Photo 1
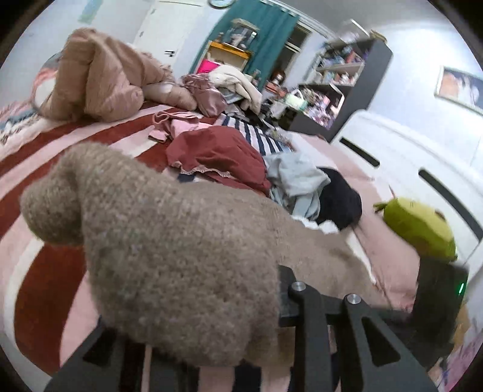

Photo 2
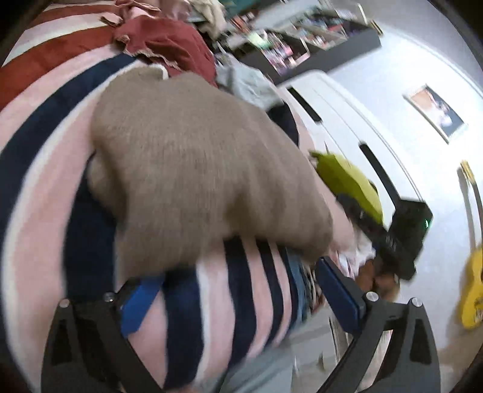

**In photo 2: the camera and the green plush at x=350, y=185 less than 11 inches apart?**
no

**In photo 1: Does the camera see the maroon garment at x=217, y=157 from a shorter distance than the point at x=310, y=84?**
yes

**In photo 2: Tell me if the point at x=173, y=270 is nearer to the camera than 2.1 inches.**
no

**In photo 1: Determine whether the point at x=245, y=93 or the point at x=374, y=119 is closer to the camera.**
the point at x=374, y=119

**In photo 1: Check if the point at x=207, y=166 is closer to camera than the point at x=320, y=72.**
yes

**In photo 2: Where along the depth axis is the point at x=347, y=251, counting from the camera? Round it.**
25 inches

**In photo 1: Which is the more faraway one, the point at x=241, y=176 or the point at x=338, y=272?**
the point at x=241, y=176

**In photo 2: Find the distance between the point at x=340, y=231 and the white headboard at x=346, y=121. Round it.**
33 inches

